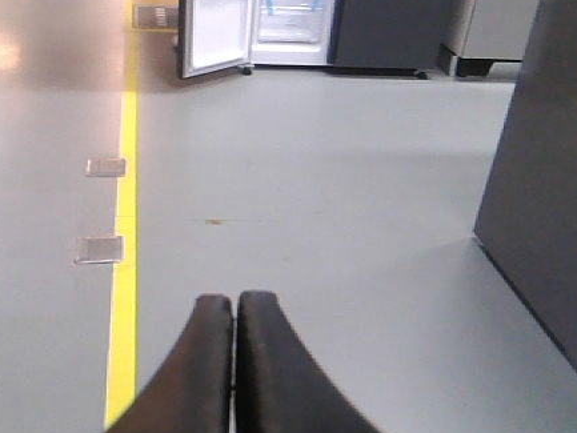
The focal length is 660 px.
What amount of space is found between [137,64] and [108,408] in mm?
1914

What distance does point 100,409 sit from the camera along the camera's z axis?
121.5 centimetres

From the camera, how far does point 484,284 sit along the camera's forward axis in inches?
67.01

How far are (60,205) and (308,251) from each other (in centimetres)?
69.4

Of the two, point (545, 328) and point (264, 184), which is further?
point (264, 184)

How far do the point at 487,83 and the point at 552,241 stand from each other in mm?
1644

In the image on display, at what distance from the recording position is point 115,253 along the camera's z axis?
5.320 ft

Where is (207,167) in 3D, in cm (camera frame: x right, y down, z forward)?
(-25.7, -15.5, 206.3)

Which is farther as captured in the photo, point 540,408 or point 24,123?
point 24,123

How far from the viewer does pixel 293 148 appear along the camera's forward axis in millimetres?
2245

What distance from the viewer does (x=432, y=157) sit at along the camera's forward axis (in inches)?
90.50

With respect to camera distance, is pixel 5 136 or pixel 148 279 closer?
pixel 148 279

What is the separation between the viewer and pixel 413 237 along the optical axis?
184.7 centimetres

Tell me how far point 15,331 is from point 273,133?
1.23 m

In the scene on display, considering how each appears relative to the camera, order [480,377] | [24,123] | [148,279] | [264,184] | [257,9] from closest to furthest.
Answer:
[480,377] → [148,279] → [264,184] → [24,123] → [257,9]

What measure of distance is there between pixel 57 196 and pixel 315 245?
2.421 ft

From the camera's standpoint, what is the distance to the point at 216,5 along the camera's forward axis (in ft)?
8.27

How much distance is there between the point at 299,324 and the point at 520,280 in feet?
1.91

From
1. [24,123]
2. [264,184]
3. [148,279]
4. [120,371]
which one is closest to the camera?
[120,371]

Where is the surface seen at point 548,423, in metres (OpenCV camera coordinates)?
(0.491, 0.392, 1.338)

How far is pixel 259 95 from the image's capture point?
2.65 metres

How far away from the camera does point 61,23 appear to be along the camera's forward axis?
10.508ft

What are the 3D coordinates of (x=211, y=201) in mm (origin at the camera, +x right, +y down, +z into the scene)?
(-223, -41, 1888)
